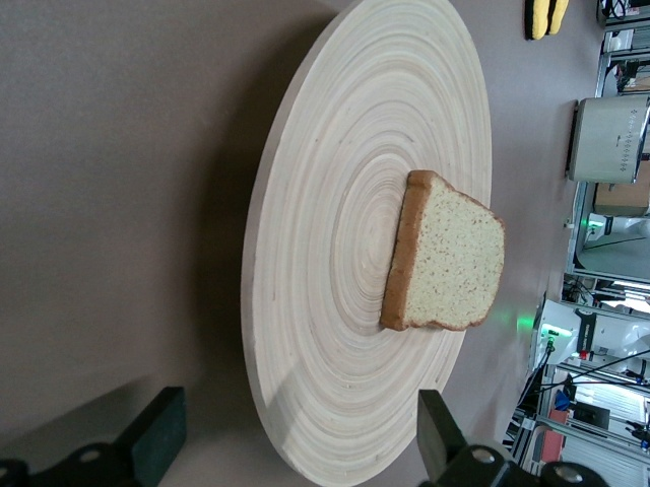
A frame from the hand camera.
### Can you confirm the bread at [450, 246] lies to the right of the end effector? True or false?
True

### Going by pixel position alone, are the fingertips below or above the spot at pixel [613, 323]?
Below

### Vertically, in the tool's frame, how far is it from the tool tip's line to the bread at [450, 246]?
Up: 5.1 cm

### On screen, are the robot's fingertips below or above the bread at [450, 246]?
Below

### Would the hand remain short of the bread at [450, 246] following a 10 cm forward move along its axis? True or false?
True

